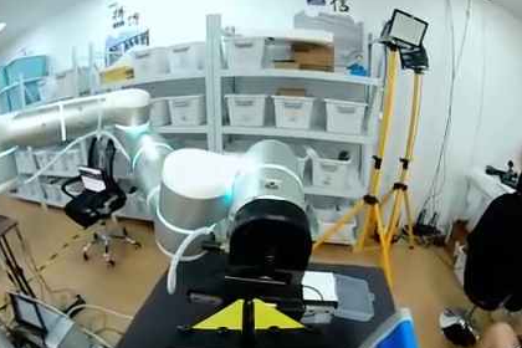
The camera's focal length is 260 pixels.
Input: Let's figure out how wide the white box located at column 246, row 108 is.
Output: approximately 0.24 meters
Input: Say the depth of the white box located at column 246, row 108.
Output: approximately 1.73 meters
